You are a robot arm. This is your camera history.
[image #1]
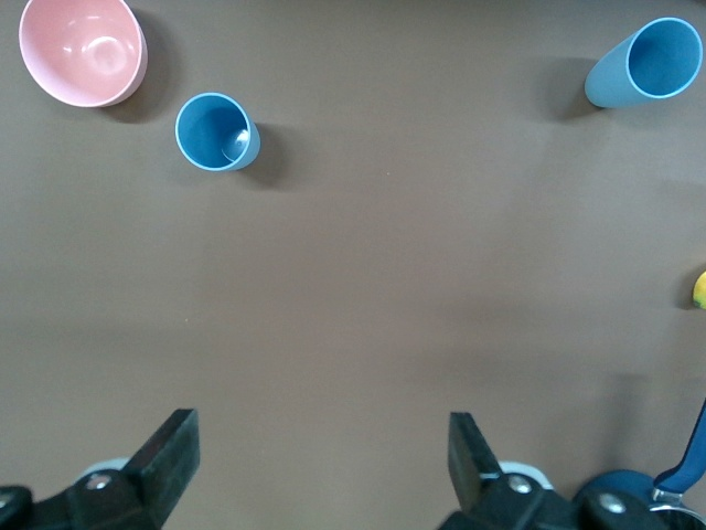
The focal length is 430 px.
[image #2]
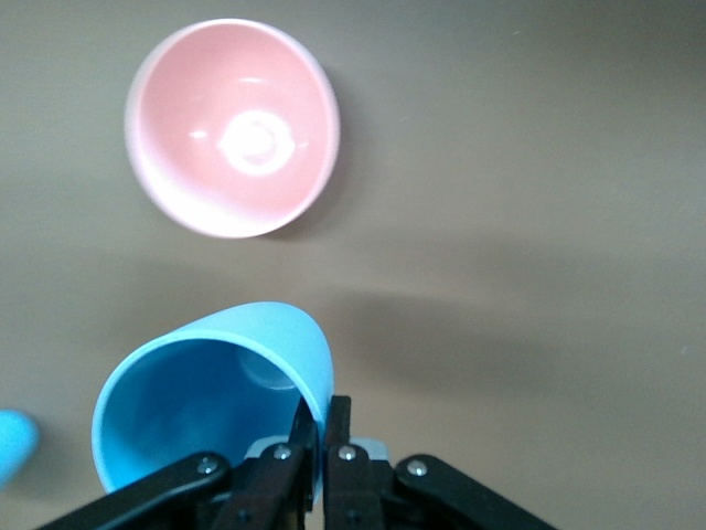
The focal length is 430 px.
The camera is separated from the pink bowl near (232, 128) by 30.9 cm.
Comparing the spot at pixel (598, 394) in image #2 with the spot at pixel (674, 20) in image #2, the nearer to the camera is the spot at pixel (674, 20) in image #2.
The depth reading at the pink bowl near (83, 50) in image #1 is 51.0 cm.
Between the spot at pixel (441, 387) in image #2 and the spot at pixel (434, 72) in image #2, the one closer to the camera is the spot at pixel (434, 72) in image #2.
